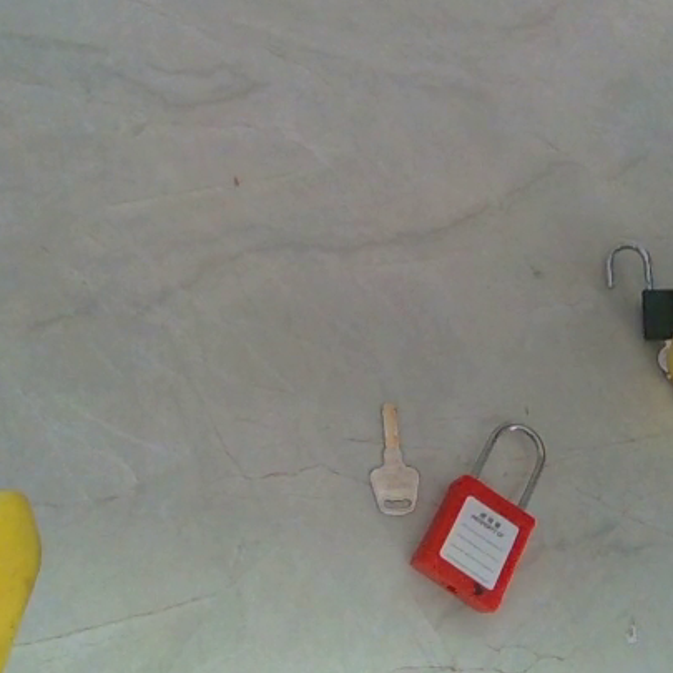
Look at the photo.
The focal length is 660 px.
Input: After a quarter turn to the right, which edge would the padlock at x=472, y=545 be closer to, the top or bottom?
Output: bottom
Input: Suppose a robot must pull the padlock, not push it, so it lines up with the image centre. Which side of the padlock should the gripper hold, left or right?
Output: left
